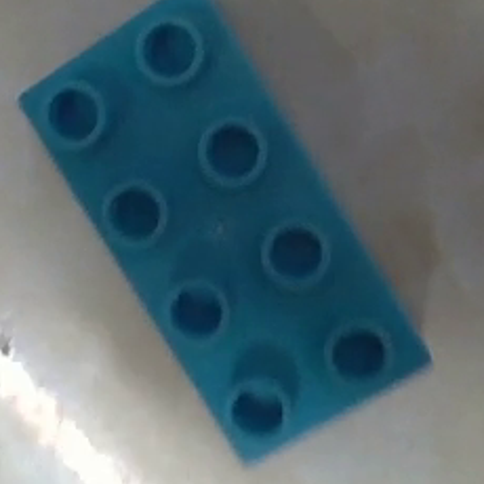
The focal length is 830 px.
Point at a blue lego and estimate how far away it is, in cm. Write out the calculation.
Location: (224, 217)
Opposite edges: (106, 36), (342, 413)
Span in the image = sqrt((342 - 106)^2 + (413 - 36)^2) = 445 px
Physical span: about 6.2 cm
Distance = focal length * physical span / span in the image = 830 * 6.2 / 445 = 11.6 cm
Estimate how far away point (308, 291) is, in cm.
11.5
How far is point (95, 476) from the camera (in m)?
0.144
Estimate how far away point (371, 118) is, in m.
0.131
